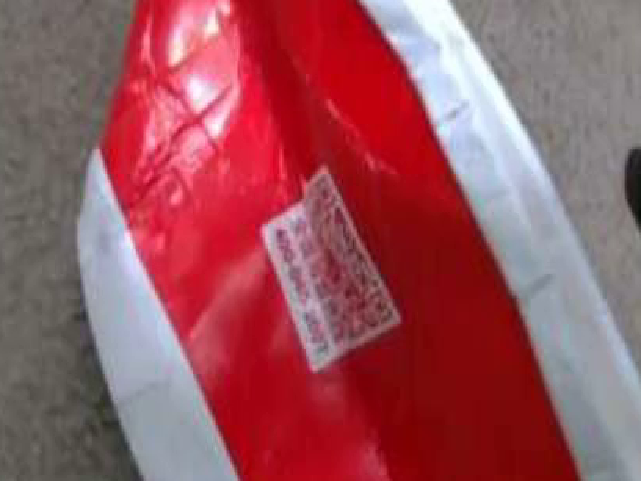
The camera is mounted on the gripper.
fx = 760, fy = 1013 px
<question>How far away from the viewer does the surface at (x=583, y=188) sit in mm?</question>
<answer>196 millimeters</answer>
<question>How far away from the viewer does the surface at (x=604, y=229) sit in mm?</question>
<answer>196 millimeters</answer>
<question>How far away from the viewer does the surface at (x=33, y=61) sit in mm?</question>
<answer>151 millimeters</answer>
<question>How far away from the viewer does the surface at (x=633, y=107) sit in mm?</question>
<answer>206 millimeters</answer>
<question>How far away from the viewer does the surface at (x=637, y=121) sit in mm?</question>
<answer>206 millimeters</answer>
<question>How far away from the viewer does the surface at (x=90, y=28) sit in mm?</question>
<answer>156 millimeters</answer>
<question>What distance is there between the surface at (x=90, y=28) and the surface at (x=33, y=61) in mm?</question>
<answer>13 millimeters</answer>
